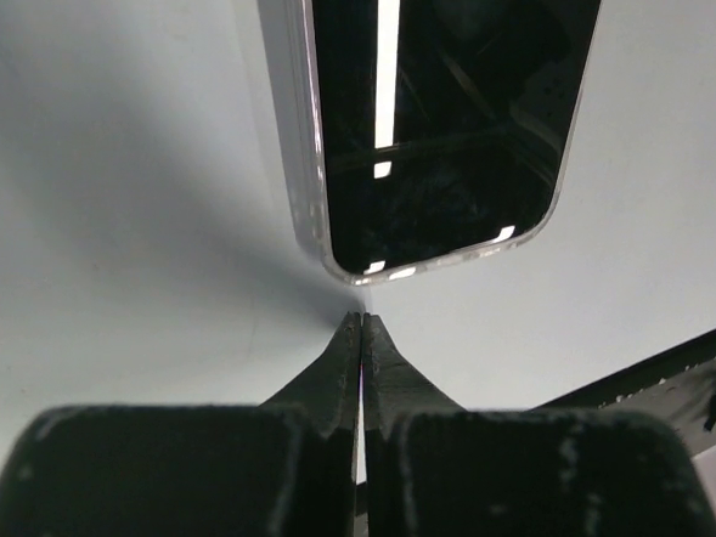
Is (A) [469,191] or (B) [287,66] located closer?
(B) [287,66]

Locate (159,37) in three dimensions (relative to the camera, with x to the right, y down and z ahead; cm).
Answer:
(-3.9, -4.5, 9.2)

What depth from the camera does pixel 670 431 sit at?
0.106 ft

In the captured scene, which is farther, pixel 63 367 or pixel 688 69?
pixel 688 69

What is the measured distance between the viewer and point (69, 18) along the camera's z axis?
85 mm

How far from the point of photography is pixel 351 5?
0.09 metres

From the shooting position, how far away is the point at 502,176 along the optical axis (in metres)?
0.13

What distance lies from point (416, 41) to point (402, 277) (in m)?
0.07

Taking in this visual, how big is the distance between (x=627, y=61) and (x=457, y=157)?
0.07 metres

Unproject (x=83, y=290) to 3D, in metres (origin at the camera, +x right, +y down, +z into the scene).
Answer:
(-0.065, 0.005, 0.111)

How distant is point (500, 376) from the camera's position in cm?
19.8

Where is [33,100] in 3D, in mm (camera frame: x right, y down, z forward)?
(-62, -32, 89)

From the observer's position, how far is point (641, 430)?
0.105 ft

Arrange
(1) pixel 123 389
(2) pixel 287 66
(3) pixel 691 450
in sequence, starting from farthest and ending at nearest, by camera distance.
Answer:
(3) pixel 691 450, (1) pixel 123 389, (2) pixel 287 66

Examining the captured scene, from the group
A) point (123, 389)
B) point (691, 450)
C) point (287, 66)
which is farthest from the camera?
point (691, 450)

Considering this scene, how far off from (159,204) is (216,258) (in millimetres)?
19

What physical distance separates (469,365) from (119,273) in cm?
12.9

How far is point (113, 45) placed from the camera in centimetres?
9.0

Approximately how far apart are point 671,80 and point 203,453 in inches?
6.91

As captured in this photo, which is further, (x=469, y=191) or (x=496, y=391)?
(x=496, y=391)

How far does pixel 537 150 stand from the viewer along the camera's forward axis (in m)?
0.13

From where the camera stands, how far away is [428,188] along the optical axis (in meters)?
0.12

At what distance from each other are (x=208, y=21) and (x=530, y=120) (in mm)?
83
